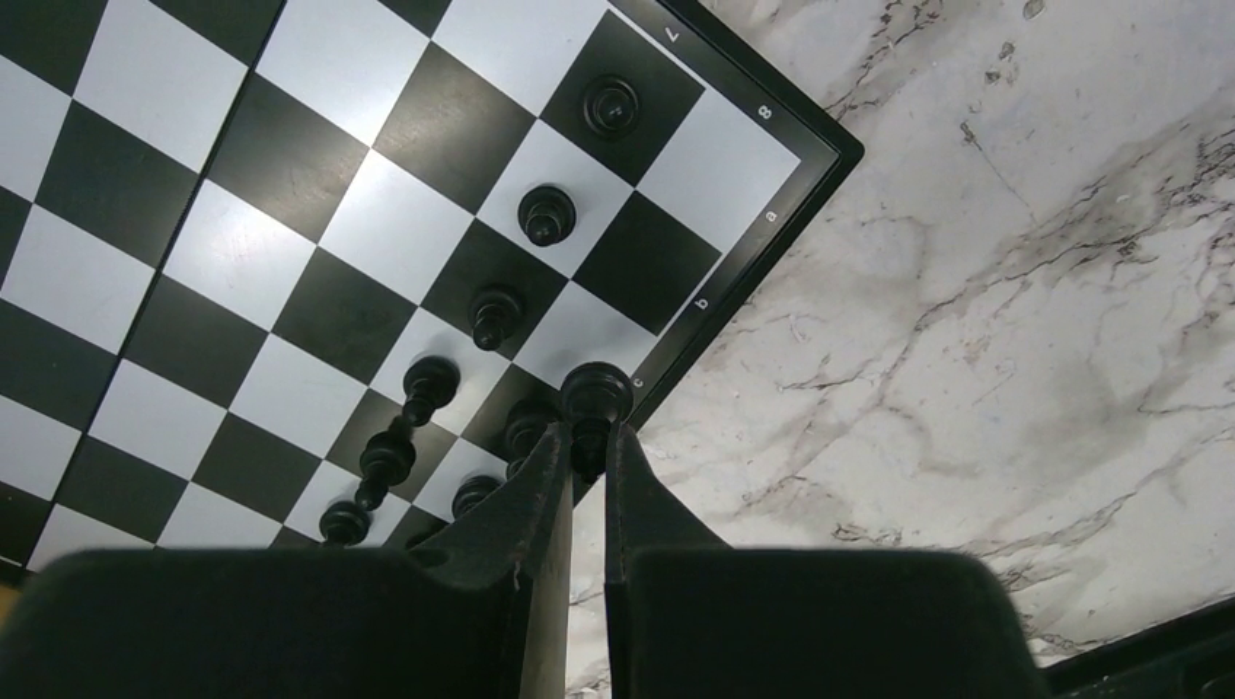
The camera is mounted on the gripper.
Input: The black pawn at <495, 316> — how wide is it in reality? Tell me briefly.
Output: Approximately 1.5 cm.
